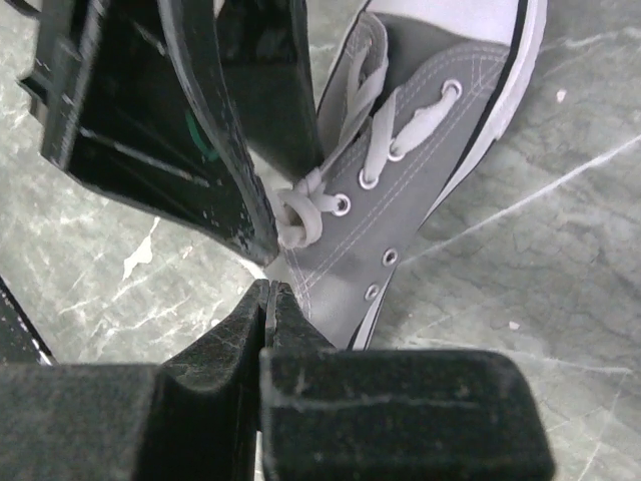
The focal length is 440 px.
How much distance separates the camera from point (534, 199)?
208mm

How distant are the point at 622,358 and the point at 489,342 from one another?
0.05 metres

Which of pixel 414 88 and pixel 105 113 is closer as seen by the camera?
pixel 105 113

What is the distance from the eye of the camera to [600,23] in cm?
20.0

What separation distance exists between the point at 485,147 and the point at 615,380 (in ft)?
0.38

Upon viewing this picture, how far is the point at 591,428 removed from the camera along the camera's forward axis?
19.7 cm

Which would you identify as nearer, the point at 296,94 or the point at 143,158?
the point at 143,158

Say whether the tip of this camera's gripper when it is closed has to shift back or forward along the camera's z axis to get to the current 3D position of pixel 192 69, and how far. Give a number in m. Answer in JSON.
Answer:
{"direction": "back", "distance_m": 0.043}

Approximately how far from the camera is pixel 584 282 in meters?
0.20

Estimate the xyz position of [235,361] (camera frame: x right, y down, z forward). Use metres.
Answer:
(-0.016, 0.023, 0.080)

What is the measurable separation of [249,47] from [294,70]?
1.9 cm

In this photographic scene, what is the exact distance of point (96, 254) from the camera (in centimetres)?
32.3

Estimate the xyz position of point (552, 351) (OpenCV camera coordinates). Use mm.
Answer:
(104, 50, 203)

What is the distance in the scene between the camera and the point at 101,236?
32.1 centimetres

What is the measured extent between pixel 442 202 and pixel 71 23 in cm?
17.5

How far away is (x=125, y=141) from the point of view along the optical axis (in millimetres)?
132

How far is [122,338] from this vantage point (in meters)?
0.31

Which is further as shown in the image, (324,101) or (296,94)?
(324,101)

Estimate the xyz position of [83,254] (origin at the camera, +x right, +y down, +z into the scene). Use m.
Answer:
(-0.187, 0.011, 0.329)

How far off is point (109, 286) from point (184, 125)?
0.23 m

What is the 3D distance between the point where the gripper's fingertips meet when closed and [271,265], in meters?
0.04

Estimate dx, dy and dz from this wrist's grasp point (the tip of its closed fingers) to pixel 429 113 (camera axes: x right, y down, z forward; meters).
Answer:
(0.060, -0.069, 0.029)

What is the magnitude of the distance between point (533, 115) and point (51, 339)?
0.37 m

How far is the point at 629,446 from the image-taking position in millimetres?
192

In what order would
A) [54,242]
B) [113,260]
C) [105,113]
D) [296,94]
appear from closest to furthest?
[105,113] < [296,94] < [113,260] < [54,242]

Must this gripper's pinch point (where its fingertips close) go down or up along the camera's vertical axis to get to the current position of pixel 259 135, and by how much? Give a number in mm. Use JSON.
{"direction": "up", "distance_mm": 64}

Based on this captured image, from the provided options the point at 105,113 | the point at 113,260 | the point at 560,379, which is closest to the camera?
the point at 105,113
